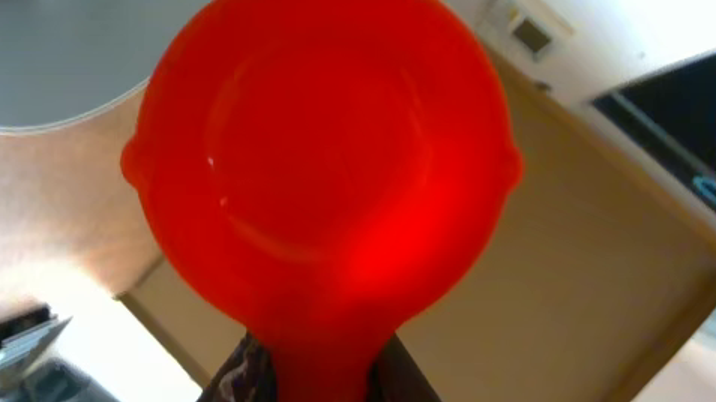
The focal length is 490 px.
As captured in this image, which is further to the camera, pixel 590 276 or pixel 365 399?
pixel 590 276

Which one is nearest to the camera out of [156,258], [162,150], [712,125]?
[162,150]

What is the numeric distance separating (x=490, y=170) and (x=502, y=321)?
86.2cm

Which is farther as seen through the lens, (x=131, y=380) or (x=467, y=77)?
(x=131, y=380)

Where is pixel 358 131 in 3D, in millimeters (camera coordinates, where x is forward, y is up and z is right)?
(76, 11, 0)

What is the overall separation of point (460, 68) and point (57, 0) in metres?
0.166

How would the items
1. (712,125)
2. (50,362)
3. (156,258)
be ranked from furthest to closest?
1. (50,362)
2. (156,258)
3. (712,125)

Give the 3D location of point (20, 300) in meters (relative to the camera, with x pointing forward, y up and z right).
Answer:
(0.485, -0.103, -0.348)

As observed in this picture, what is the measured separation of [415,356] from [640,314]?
0.395 metres

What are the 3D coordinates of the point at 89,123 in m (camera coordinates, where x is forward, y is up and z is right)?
(0.340, 0.056, -0.195)

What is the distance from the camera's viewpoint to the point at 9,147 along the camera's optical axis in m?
0.285

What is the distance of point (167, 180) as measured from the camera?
0.075m

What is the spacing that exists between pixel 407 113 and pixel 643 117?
86.7 cm

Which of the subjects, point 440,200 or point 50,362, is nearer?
point 440,200

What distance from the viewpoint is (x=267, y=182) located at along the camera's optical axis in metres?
0.076

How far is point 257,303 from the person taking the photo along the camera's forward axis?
7.8 centimetres

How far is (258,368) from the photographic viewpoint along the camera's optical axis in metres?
0.075

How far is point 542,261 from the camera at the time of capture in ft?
2.877

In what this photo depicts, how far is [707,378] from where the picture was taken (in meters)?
1.652

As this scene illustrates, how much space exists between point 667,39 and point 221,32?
2.266 ft

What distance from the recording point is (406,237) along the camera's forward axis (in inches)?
3.06

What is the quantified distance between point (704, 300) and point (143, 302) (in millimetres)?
986

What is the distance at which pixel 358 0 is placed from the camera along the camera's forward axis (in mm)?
74
